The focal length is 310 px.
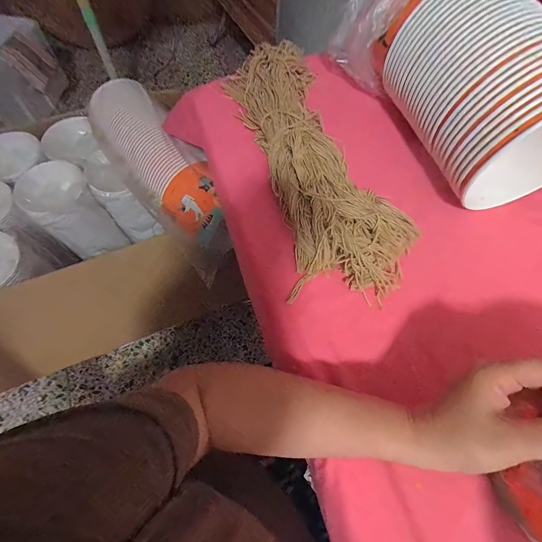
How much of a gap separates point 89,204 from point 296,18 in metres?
1.01

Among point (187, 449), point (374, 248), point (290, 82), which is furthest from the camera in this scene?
point (290, 82)

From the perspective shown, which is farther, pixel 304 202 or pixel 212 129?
pixel 212 129

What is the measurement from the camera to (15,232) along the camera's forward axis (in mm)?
703

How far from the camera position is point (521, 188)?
405mm

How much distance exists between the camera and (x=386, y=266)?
344mm

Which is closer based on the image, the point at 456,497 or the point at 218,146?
the point at 456,497

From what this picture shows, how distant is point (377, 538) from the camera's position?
272mm

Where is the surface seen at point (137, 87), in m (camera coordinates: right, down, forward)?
(-0.316, -0.434, 0.740)

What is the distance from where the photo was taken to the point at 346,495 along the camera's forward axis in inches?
11.20

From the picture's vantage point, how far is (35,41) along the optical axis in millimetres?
1358

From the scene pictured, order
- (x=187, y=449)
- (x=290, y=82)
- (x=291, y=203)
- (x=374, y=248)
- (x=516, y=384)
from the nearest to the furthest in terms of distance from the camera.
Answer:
1. (x=516, y=384)
2. (x=187, y=449)
3. (x=374, y=248)
4. (x=291, y=203)
5. (x=290, y=82)

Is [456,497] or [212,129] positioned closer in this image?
[456,497]

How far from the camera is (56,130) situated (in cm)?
85.2

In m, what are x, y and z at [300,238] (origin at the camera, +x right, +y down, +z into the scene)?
(0.034, -0.037, 0.365)

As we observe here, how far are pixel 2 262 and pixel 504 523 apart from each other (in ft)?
3.15

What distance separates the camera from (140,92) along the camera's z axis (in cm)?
73.9

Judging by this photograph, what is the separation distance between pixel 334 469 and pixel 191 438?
137 millimetres

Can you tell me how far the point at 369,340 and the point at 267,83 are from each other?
1.222ft

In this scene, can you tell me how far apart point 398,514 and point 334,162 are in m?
0.38

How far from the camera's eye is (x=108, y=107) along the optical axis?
0.70 m

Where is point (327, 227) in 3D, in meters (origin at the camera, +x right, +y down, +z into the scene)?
(0.063, -0.048, 0.346)

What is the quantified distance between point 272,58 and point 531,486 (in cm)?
57.0
